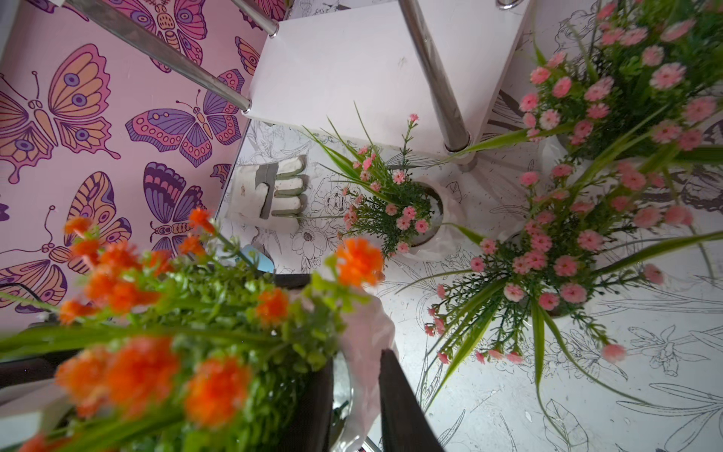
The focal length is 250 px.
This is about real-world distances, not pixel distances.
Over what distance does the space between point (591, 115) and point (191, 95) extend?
75.6 cm

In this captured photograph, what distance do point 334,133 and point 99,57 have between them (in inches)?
19.77

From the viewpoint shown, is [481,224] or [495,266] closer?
[495,266]

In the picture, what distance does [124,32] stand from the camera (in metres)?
0.375

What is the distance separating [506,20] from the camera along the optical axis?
0.936ft

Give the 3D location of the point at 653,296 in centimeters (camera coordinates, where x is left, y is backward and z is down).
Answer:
(-27.1, -23.0, 6.3)

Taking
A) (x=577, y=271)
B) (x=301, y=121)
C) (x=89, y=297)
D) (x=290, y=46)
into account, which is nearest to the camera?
(x=89, y=297)

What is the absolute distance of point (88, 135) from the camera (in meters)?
0.512

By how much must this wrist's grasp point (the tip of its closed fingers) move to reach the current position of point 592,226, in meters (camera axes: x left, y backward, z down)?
(-0.139, -0.053, -0.048)

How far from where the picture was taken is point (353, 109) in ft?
1.274

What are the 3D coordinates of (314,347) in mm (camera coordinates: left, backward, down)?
(14, -86, 40)

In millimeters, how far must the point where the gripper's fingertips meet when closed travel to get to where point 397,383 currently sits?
23

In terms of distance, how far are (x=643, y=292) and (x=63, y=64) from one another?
35.19 inches

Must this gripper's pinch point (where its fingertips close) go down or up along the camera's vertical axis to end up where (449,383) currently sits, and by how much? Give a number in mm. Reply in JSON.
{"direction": "down", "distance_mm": 131}

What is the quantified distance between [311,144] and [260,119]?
121 millimetres

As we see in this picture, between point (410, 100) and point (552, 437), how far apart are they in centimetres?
37.8

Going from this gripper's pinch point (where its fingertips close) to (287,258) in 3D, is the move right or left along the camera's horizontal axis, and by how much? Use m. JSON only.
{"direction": "left", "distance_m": 0.133}

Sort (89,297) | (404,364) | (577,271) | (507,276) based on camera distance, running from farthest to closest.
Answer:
(404,364), (507,276), (577,271), (89,297)

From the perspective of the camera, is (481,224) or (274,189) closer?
(481,224)

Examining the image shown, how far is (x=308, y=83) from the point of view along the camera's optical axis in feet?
1.501

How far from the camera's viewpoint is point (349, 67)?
0.409 metres

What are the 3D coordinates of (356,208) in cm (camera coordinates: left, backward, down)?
(-0.1, -24.3, -1.2)

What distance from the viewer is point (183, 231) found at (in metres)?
0.710

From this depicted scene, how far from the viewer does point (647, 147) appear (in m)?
0.147

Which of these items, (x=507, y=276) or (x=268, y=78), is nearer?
(x=507, y=276)

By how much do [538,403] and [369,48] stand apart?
471 mm

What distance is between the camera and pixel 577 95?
162mm
